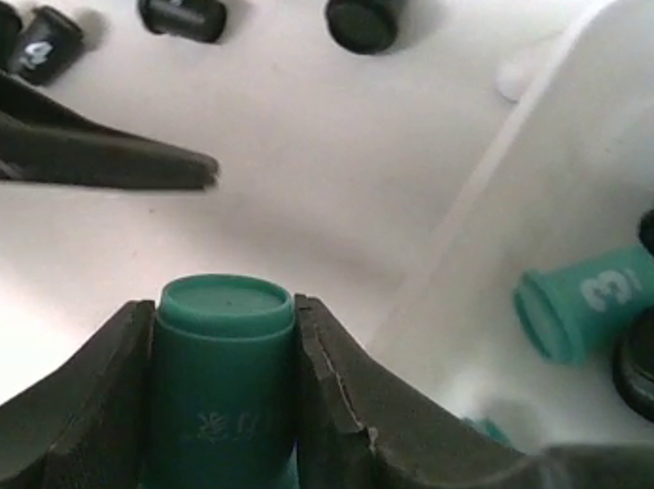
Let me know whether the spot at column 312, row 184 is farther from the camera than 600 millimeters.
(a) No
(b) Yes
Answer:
(a)
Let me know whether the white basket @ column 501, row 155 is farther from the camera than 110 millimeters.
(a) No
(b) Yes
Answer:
(b)
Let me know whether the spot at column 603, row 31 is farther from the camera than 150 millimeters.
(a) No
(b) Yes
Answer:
(b)
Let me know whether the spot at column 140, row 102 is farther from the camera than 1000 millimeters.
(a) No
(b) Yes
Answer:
(a)
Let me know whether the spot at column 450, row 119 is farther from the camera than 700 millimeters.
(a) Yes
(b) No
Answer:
(b)
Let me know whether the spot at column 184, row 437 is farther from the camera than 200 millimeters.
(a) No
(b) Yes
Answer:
(a)
